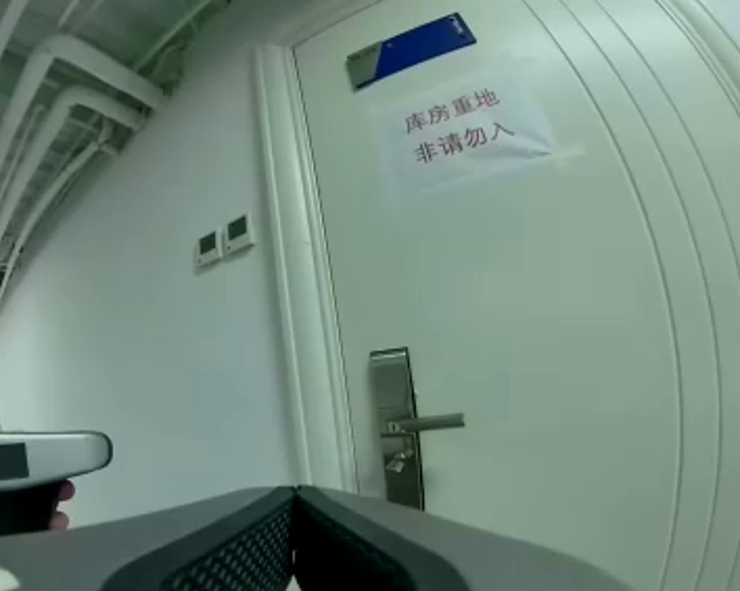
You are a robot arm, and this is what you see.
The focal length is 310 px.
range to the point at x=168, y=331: 31.3 in
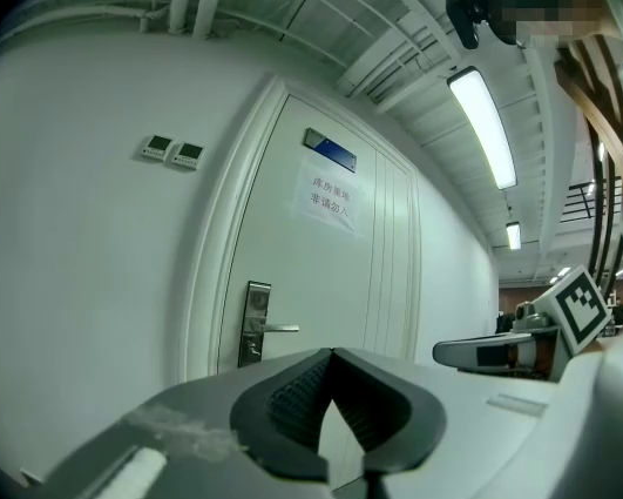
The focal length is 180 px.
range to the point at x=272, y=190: 23.6 in
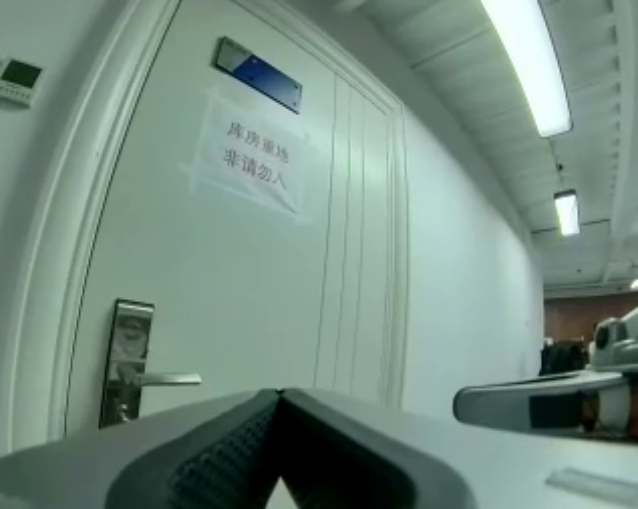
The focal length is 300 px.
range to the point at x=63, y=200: 15.2 in
